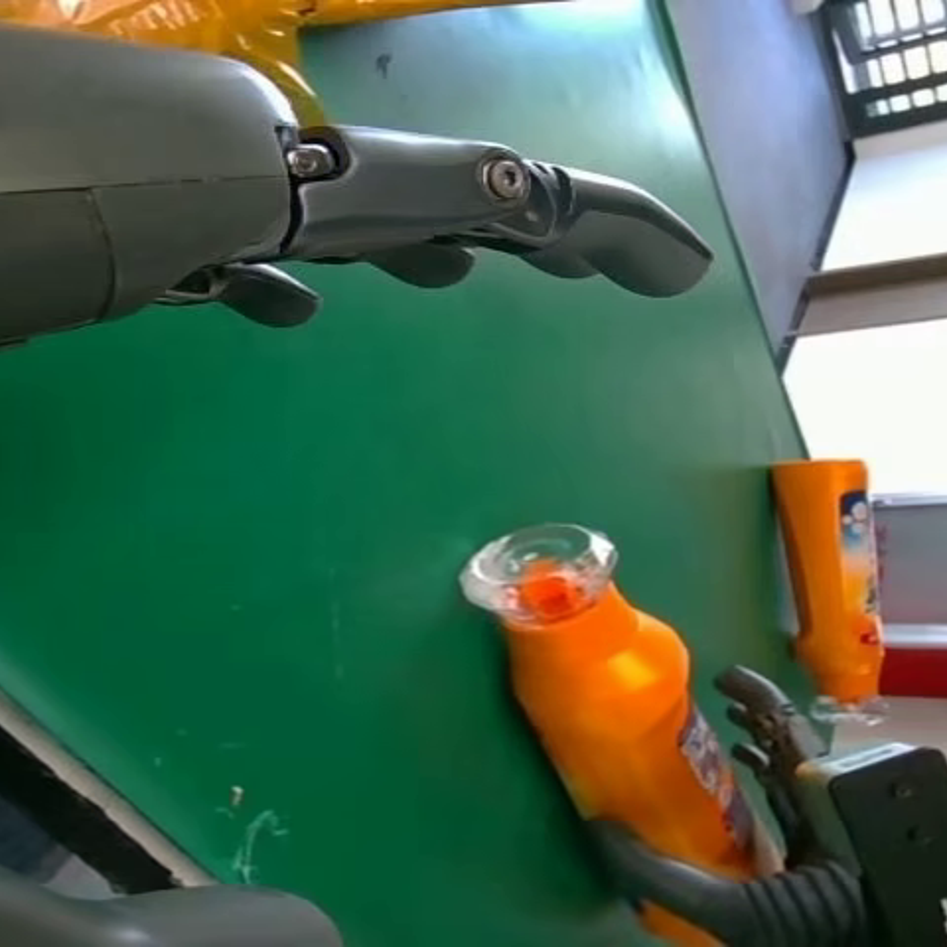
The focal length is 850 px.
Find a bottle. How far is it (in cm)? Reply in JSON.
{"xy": [819, 488], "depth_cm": 55.9}
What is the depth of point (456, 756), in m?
0.32
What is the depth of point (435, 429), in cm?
32.1
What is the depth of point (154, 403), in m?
0.23
